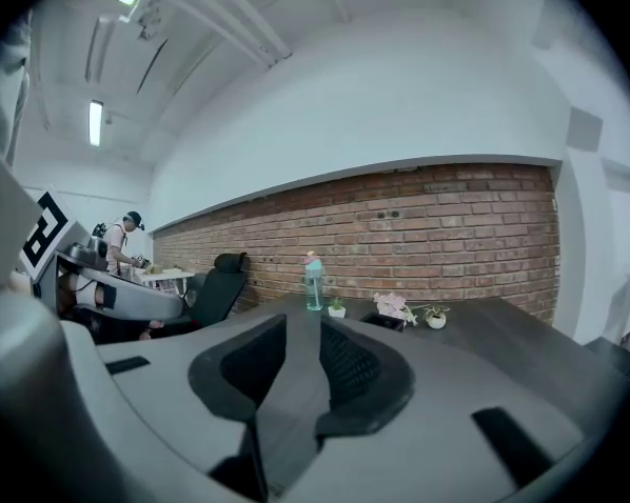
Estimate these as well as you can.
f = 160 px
Quick one: depth of point <211, 316>? Roughly is fine. about 91 centimetres
In this picture, how far from the camera is point <440, 161>? Roughly is fine. about 58 centimetres
how far is it point <440, 161> to point <310, 349>
Roughly is fine. about 94 centimetres
Point <391, 185> — depth? Roughly is fine. about 76 centimetres
Tell me the distance from the viewpoint to point <310, 349>. Roughly is fine. about 43 centimetres
the depth at point <195, 268>? Roughly is fine. about 163 centimetres
